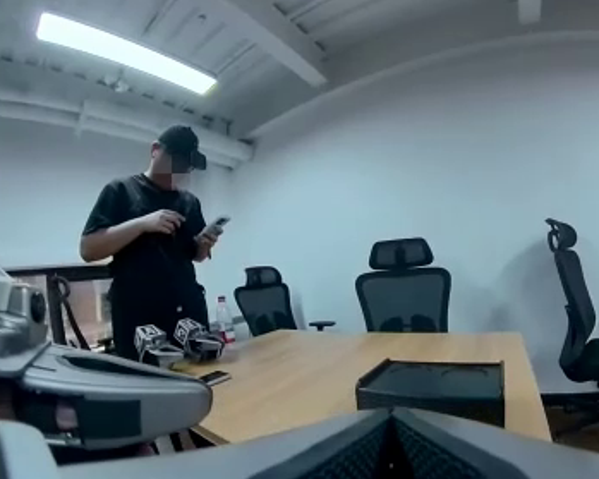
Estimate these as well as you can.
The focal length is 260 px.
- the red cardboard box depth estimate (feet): red cardboard box not found
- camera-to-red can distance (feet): not visible
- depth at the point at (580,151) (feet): 3
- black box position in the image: (431,390)
